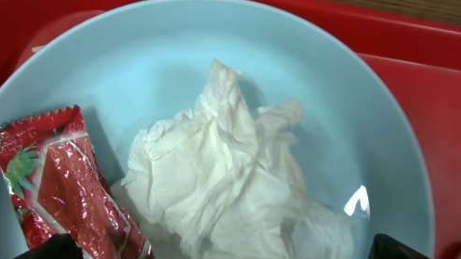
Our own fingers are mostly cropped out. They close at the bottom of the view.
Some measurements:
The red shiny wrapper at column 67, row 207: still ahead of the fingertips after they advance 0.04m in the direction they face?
no

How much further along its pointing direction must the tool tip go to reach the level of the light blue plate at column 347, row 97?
approx. 56mm

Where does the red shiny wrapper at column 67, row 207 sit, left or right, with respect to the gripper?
left

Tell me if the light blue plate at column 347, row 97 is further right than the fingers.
yes

